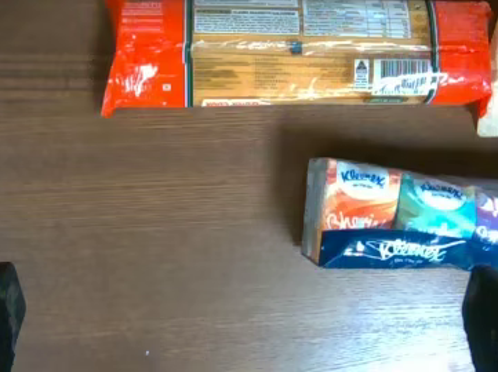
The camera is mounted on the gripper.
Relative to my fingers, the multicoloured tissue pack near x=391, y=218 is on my right.
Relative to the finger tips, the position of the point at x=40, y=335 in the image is lower.
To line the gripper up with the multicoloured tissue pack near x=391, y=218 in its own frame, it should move 95mm right and 106mm down.
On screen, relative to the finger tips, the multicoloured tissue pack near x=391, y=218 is higher.
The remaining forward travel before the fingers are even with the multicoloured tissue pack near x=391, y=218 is 169mm.
